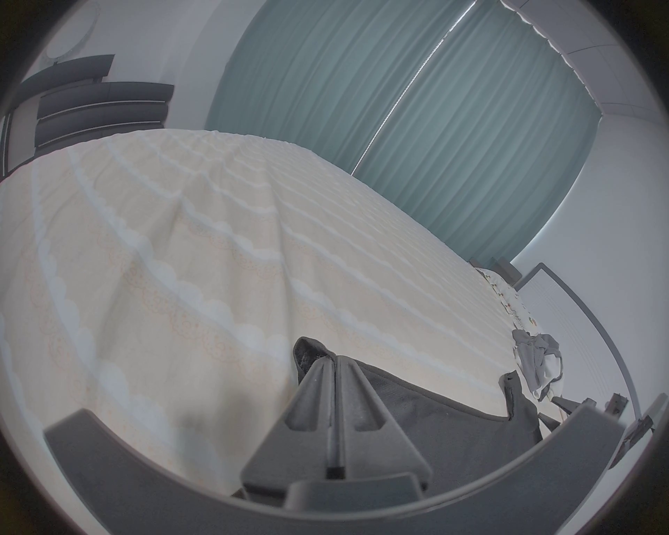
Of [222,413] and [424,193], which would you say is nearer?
[222,413]

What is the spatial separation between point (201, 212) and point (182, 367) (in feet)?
0.533

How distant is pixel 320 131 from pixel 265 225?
4.721 ft

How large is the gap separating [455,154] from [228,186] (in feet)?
4.923

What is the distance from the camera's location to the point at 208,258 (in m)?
0.137

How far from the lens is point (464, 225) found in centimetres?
127.7

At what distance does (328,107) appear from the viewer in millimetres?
1098

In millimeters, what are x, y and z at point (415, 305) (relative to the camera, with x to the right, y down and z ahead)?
(129, 59, 266)

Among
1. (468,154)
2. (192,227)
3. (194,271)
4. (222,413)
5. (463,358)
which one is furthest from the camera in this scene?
(468,154)

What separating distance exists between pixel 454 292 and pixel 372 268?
0.314m

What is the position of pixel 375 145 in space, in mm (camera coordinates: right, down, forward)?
(312, -916, 1175)

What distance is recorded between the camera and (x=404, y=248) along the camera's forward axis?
455 mm

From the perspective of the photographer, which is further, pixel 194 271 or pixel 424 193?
pixel 424 193

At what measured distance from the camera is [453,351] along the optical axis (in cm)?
23.3

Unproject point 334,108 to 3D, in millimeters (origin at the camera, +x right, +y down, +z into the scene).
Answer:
(10, -1217, 1094)

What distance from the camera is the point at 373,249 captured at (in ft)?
1.091

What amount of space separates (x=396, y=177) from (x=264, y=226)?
1.350 metres

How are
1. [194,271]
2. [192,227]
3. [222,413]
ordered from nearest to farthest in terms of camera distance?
[222,413]
[194,271]
[192,227]

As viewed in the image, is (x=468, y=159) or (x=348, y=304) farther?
(x=468, y=159)

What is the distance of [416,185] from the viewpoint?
123.8cm

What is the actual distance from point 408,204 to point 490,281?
2.772ft

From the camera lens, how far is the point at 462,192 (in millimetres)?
1154

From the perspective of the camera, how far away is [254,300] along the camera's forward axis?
0.136 metres
